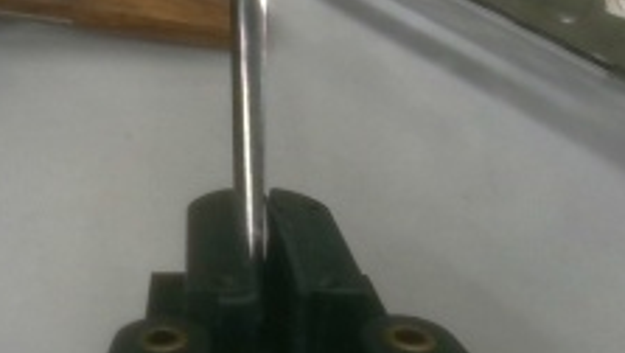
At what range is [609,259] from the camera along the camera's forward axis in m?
0.158

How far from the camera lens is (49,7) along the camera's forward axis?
0.172m

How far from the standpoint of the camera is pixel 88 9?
0.565 feet

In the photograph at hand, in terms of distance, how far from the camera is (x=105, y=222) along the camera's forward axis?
0.156 meters

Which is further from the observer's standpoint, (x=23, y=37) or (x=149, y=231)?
(x=23, y=37)

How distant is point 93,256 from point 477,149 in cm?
10.5

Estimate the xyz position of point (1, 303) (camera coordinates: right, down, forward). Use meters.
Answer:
(-0.079, 0.033, 0.143)

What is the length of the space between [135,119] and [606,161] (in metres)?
0.125

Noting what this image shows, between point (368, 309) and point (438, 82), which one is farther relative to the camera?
point (438, 82)

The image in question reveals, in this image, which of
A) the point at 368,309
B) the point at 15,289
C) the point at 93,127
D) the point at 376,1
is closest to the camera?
the point at 368,309

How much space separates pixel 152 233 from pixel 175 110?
3.9cm

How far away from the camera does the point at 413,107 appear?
0.177 metres

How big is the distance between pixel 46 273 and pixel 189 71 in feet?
0.239

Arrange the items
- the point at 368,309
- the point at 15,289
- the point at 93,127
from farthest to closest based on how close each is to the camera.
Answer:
the point at 93,127
the point at 15,289
the point at 368,309

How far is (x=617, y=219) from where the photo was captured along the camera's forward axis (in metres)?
0.163

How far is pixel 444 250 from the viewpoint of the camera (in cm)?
15.7

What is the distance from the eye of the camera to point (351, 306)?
0.252ft

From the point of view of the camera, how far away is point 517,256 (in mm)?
157

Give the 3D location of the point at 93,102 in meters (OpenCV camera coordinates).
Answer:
(-0.065, -0.022, 0.174)

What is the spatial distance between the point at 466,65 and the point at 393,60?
2.0cm

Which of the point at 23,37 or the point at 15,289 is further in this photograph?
the point at 23,37

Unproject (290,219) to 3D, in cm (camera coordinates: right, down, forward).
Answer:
(-0.4, 0.6, 9.1)

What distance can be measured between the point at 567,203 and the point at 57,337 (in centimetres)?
13.1
